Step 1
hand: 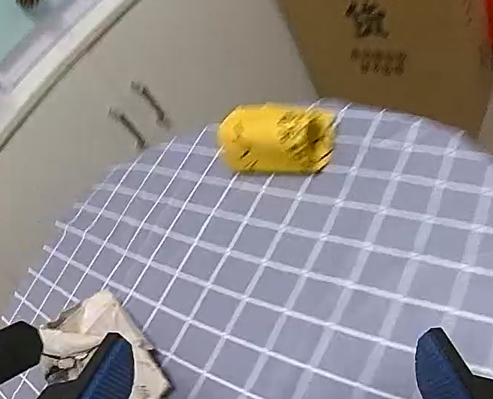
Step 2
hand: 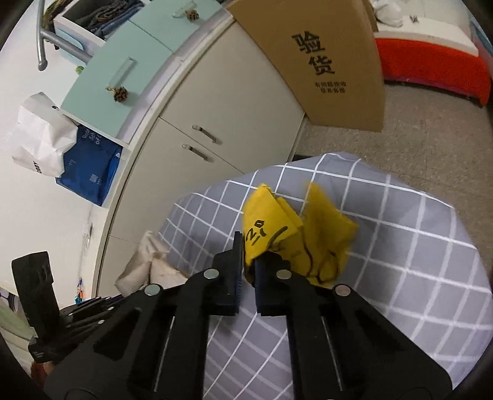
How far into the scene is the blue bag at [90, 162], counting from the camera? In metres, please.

0.468 meters.

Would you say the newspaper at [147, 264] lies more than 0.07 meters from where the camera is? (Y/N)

Y.

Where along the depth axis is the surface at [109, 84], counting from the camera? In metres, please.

0.403 meters.

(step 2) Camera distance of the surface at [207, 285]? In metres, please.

0.072 meters.

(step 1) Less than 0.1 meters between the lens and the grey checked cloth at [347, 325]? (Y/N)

N.

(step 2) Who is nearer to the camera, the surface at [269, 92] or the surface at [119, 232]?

The surface at [119, 232].

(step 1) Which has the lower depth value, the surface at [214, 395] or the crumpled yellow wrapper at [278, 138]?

The surface at [214, 395].

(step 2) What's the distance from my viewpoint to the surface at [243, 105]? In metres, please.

0.691 meters.

